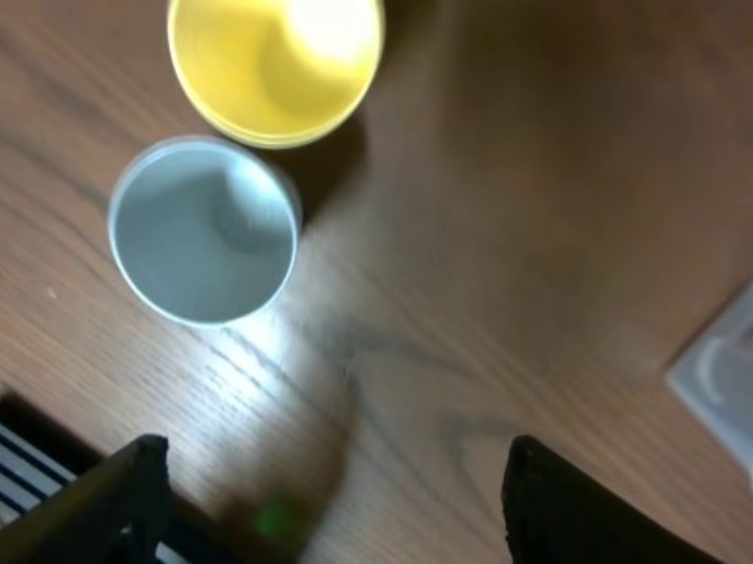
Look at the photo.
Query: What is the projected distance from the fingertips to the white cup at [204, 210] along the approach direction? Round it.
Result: The white cup at [204, 210] is 20 centimeters ahead.
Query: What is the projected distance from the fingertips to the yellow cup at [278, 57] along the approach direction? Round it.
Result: The yellow cup at [278, 57] is 22 centimeters ahead.
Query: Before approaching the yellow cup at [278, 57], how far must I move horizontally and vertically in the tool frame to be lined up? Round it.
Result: Shift 3 centimeters left and 6 centimeters up.
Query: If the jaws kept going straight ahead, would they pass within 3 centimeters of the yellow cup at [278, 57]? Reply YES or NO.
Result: NO
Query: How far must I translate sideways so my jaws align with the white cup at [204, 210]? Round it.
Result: Estimate: 7 centimeters left.
